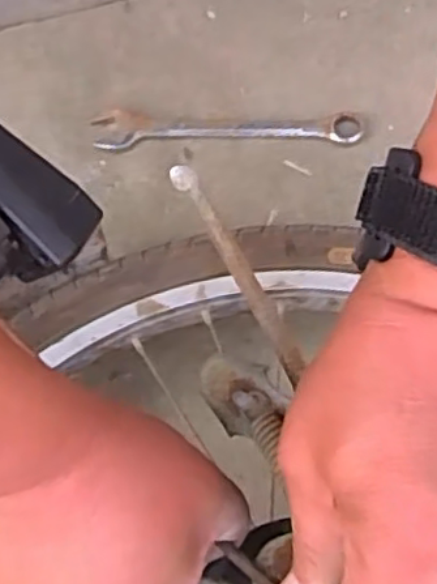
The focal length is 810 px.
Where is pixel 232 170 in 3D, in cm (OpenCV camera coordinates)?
(1.0, -8.6, 57.4)

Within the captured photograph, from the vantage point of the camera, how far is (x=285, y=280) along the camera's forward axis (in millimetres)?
462

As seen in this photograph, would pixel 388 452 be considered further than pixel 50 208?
No

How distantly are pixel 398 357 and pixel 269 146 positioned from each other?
36.1 cm

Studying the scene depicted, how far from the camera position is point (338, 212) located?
0.54 m

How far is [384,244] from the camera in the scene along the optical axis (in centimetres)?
24.9

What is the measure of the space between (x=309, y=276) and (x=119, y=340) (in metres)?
0.11

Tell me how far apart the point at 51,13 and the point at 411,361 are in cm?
53.4

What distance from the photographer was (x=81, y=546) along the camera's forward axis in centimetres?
26.5

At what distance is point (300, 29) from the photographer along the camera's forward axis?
627mm

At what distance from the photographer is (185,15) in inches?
25.06

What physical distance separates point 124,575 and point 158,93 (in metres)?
0.42

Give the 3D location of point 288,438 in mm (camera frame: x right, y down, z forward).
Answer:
(23, 48, 263)

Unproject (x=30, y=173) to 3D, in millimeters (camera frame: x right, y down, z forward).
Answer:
(-58, -37, 253)

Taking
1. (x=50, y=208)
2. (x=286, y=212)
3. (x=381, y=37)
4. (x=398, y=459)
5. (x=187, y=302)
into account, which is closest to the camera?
(x=398, y=459)

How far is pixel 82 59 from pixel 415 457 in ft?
1.67

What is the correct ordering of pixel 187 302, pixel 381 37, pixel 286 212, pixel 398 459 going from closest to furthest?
pixel 398 459 < pixel 187 302 < pixel 286 212 < pixel 381 37

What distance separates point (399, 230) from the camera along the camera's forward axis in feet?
0.79

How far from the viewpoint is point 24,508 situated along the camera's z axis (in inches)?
10.25

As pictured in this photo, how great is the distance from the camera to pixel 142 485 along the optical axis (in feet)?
0.89

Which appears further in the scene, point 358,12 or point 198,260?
point 358,12

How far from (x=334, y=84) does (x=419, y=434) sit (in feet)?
1.38
